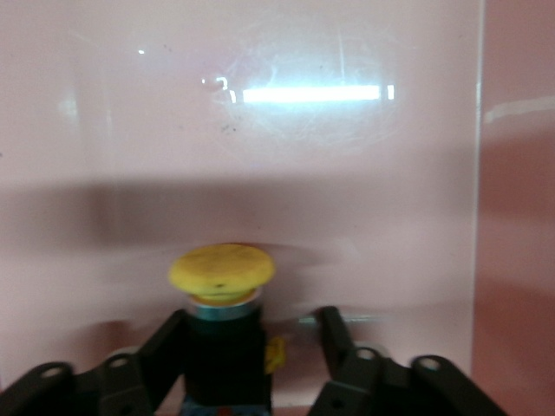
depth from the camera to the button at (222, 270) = 12.3 cm
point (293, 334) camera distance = 14.8 cm
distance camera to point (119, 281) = 14.2 cm
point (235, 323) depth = 12.1 cm
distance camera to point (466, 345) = 14.7 cm
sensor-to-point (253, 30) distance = 12.9 cm
